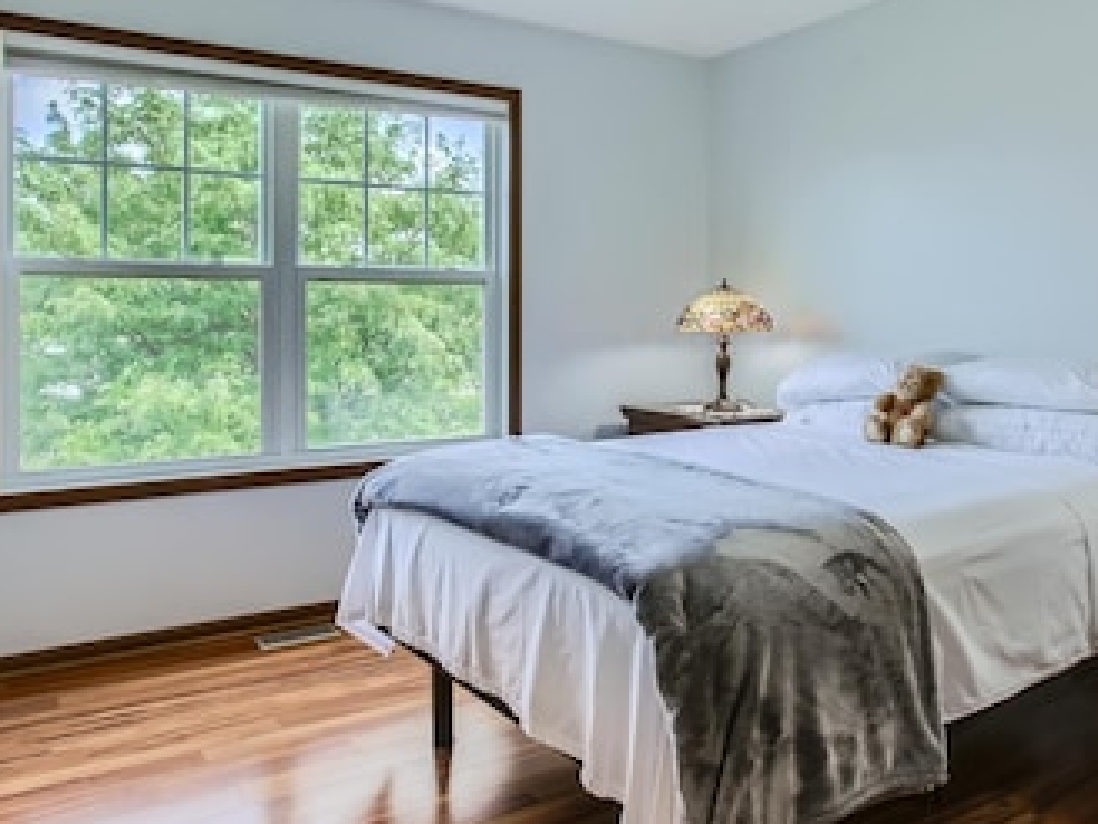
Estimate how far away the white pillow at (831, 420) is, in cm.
343.9
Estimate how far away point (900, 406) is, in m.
3.110
